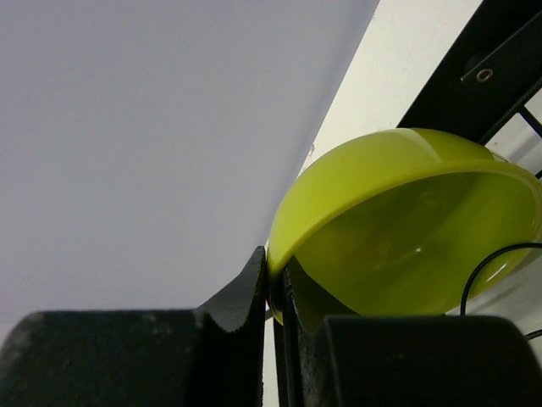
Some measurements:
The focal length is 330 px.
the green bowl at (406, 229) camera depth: 17.6 cm
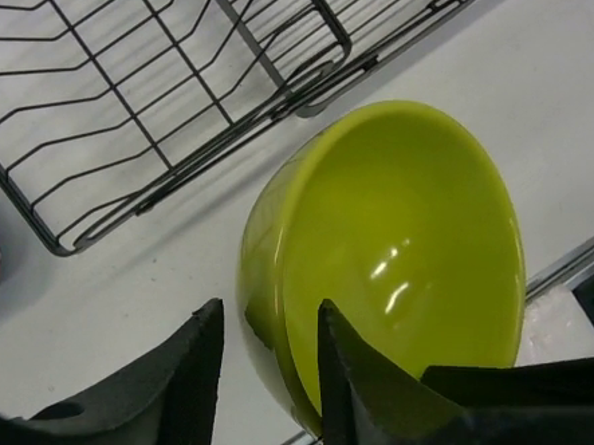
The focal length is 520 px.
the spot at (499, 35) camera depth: 43.4 cm
